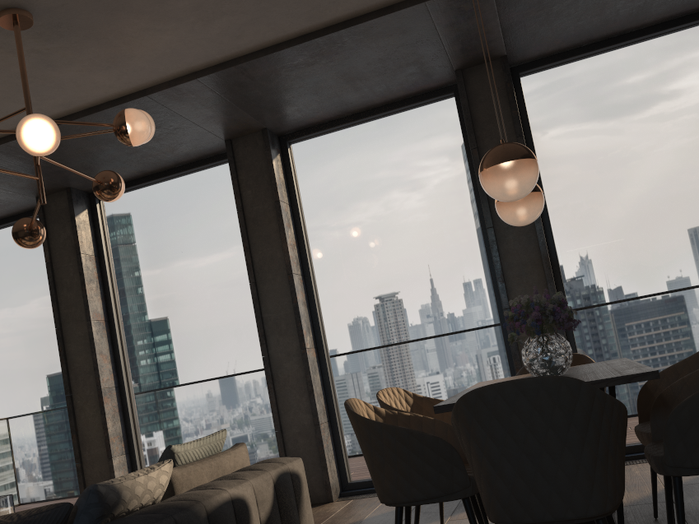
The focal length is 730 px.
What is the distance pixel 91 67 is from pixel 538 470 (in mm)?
3654

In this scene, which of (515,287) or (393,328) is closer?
(515,287)

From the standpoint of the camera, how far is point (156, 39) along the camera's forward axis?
170 inches

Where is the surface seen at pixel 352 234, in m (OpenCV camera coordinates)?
(0.03, -0.22, 5.94)

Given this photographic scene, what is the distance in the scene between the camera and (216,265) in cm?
627

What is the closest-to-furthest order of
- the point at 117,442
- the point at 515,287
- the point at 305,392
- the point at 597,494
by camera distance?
the point at 597,494
the point at 515,287
the point at 305,392
the point at 117,442

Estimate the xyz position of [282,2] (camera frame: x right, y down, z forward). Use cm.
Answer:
(-38, -145, 420)

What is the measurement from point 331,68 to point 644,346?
295 cm

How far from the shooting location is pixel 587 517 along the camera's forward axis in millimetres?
2112

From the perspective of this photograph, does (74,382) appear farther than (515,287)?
Yes

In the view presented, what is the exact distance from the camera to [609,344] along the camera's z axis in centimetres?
530

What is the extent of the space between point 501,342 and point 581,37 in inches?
89.3

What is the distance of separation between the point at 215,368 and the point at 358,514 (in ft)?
6.56

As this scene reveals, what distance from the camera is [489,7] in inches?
183

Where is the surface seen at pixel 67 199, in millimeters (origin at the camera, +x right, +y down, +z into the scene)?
(-2491, -552, 6413)

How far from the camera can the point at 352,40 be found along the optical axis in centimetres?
472

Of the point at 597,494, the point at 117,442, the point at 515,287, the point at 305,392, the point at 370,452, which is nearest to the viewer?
the point at 597,494

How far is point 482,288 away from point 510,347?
0.59 metres

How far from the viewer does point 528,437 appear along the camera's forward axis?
2137 millimetres

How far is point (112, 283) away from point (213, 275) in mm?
1024

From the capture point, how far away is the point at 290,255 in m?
5.77

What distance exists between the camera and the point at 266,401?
19.7 feet

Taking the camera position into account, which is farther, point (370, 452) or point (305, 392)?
point (305, 392)
